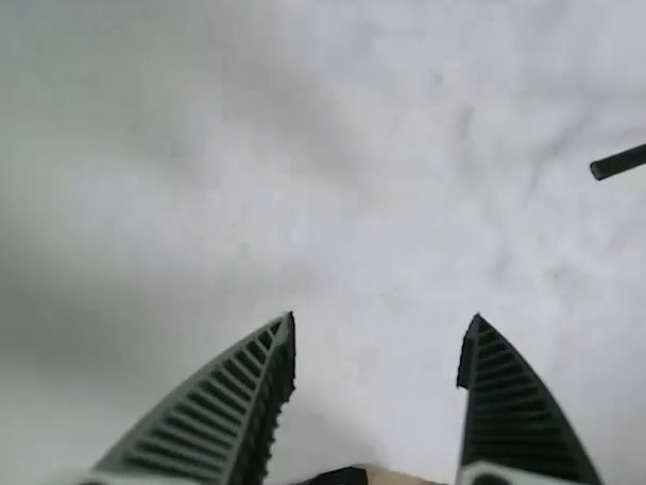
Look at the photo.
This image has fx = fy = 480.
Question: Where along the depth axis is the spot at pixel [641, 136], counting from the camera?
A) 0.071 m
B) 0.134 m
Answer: B

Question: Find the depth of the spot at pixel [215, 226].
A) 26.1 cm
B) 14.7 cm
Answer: B

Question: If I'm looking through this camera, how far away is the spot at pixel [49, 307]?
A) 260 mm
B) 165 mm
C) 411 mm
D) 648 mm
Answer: B

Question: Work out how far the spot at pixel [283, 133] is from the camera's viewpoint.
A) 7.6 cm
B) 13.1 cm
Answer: B

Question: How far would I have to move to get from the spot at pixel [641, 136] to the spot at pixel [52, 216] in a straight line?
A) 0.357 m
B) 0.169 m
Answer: B

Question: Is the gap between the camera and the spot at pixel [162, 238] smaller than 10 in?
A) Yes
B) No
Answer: A

